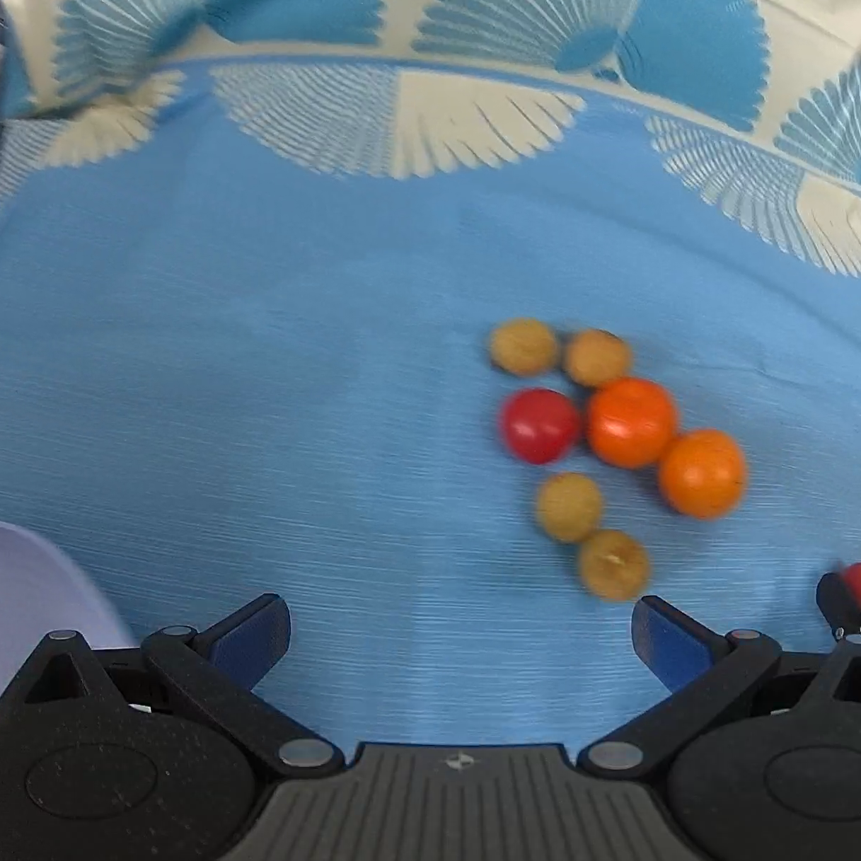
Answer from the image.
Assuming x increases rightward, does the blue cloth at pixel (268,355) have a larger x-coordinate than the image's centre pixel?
No.
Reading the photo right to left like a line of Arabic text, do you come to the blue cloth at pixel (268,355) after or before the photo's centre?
After.
